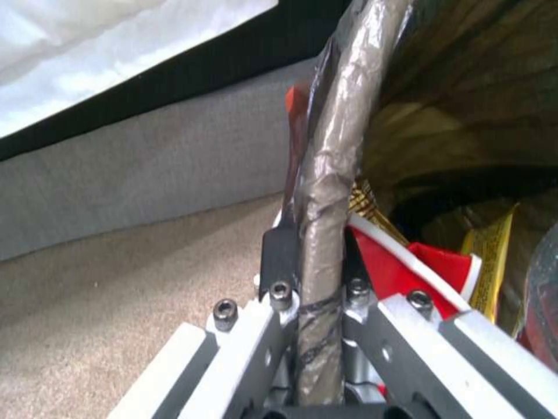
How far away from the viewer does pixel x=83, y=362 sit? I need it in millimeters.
Pixel x=83, y=362 sits 406 millimeters from the camera.

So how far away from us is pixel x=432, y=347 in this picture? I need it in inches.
The distance from the camera to pixel x=432, y=347 is 2.9 inches.

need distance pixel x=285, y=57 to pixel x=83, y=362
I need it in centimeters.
In the real scene, pixel x=285, y=57 and pixel x=83, y=362 are separated by 45.7 centimeters, point to point.

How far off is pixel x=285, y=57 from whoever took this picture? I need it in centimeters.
In camera coordinates, pixel x=285, y=57 has a depth of 44.6 centimeters.

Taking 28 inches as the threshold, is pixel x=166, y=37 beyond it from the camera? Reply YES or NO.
NO

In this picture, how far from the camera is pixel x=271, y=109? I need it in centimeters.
The camera sees pixel x=271, y=109 at a depth of 46.9 centimeters.

